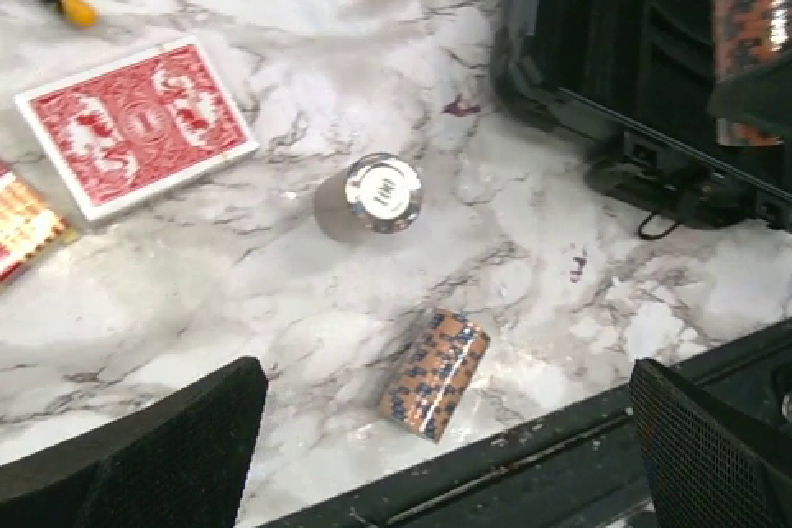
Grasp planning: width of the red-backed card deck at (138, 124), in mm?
Around 88 mm across.
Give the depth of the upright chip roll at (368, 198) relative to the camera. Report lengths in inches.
It's 12.4 in away.
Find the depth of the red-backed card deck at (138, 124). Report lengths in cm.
It's 31.3 cm away.
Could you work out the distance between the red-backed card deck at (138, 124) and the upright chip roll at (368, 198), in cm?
Approximately 11.9 cm.
